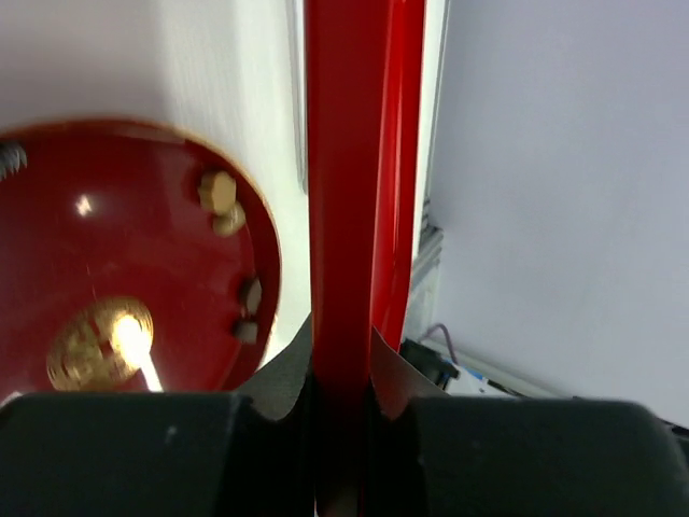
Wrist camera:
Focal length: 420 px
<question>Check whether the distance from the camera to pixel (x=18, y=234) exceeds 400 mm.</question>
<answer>No.</answer>
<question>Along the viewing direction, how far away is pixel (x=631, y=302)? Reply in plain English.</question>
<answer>The z-distance from the camera to pixel (x=631, y=302) is 685 mm.</answer>
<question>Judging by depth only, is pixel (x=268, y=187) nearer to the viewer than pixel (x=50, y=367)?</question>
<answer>No.</answer>
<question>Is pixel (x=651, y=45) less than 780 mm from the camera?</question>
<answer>Yes.</answer>
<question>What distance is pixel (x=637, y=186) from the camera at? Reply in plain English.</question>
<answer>The depth at pixel (x=637, y=186) is 601 mm.</answer>
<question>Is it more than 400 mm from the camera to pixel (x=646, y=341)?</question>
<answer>Yes.</answer>
